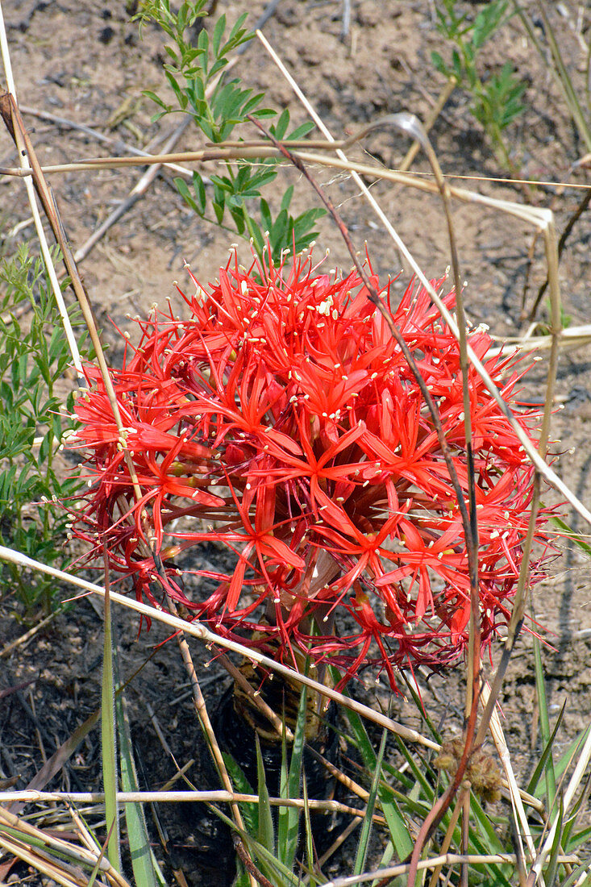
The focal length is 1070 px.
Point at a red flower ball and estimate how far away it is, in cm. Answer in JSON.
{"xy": [307, 468], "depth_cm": 35.6}
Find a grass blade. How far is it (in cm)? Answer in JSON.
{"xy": [108, 737], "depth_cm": 34.8}
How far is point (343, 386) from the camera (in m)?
0.361
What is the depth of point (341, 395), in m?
0.361
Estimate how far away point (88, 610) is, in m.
0.521
